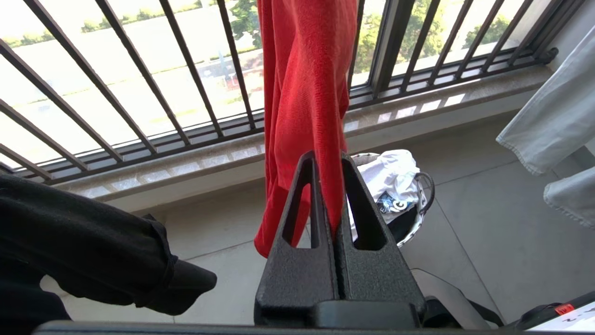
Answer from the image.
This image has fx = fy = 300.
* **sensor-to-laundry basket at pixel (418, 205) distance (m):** 1.02
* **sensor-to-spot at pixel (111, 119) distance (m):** 1.06
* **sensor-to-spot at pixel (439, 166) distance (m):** 1.48
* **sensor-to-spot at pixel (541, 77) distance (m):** 1.35
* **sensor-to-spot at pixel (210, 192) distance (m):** 1.40
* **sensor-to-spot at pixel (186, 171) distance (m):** 1.20
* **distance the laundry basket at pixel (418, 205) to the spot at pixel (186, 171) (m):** 0.88
